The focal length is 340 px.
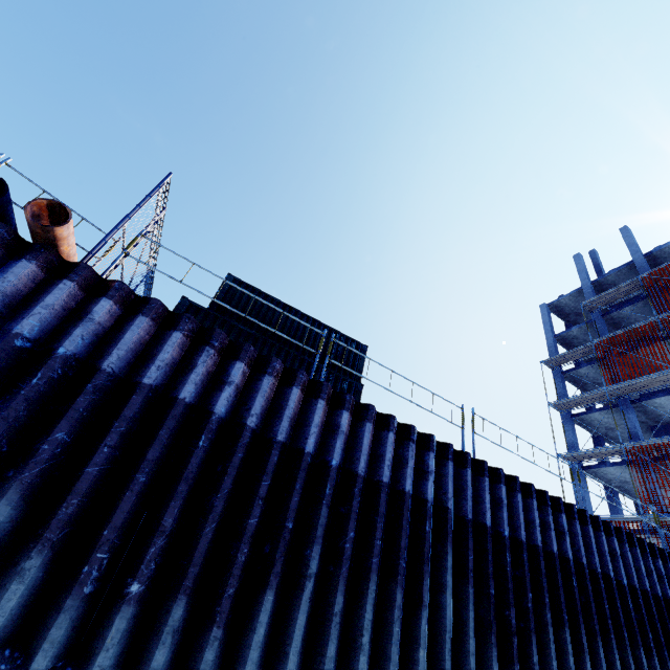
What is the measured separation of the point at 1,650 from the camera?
2.99 m

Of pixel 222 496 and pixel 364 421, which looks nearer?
pixel 222 496

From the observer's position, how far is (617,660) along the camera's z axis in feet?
21.6

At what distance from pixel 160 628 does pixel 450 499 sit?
4.77 meters

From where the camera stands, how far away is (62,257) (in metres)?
4.70

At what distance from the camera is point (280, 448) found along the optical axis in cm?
498

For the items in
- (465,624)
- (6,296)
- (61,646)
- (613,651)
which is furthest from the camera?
(613,651)

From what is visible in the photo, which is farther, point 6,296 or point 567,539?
point 567,539

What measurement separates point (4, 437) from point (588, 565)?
10802mm

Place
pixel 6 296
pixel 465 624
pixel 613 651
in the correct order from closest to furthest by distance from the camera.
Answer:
1. pixel 6 296
2. pixel 465 624
3. pixel 613 651

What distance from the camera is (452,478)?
6.42 m

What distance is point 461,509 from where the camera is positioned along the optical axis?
20.7 feet

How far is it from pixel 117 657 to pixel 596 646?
27.5ft

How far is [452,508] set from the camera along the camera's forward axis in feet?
20.3

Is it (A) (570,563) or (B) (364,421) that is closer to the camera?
(B) (364,421)

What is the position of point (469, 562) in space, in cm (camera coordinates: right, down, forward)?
(233, 395, 580)

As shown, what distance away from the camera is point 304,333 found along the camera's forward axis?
1252 centimetres

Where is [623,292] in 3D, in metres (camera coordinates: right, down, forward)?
(22.36, -3.29, 25.97)

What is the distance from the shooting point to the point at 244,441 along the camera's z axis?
187 inches

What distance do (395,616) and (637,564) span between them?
305 inches

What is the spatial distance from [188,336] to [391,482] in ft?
13.7

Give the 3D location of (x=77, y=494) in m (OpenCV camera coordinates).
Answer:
(-2.79, 1.73, 3.63)

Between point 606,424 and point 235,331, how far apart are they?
2965 cm
